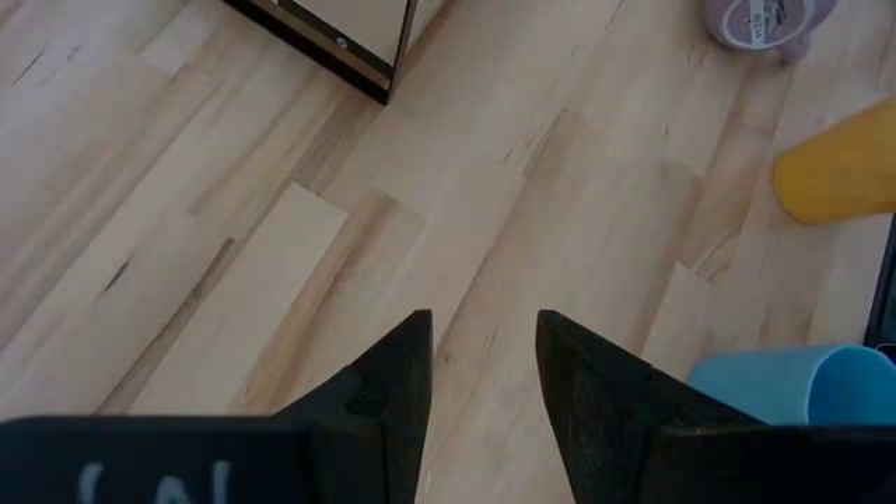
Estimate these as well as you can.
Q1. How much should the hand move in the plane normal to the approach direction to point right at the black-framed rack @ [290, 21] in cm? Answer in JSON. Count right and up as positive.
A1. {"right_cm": -11.2, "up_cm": 9.8}

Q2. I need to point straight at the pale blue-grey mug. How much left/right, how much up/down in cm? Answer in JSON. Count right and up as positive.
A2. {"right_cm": 18.5, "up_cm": -9.5}

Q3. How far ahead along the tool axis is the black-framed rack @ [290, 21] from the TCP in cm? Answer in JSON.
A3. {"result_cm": 21.9}

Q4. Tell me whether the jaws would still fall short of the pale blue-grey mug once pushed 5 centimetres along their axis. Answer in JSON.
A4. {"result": true}

